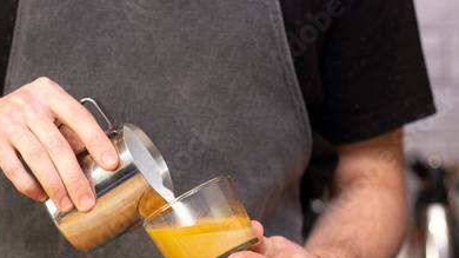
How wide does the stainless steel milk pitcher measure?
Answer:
8.5 cm
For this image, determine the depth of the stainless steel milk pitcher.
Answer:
88.8 cm
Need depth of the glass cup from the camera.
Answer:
87.6 cm
